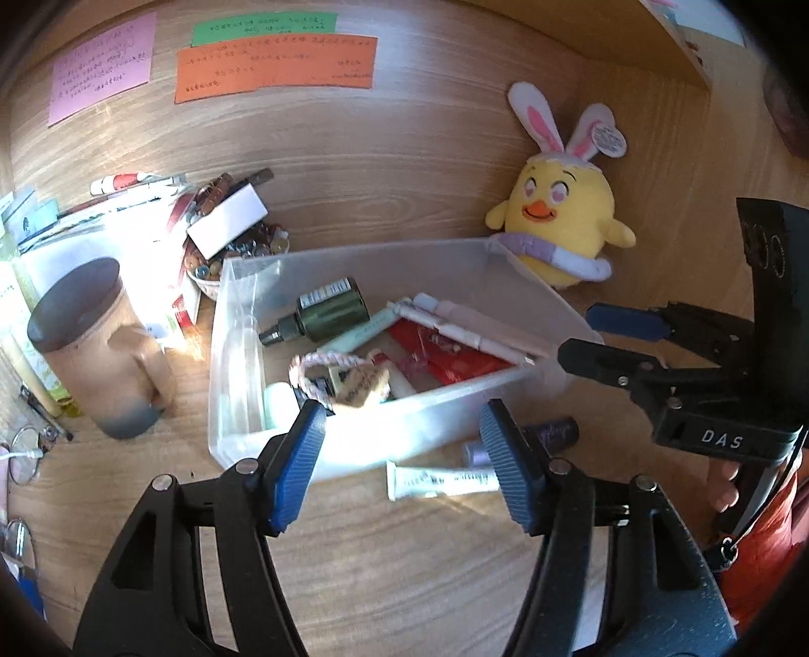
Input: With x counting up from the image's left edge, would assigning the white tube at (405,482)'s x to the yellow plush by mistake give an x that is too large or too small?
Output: too small
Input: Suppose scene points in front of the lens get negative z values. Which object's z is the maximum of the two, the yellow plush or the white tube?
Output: the white tube
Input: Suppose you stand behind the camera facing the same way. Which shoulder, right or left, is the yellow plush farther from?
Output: left
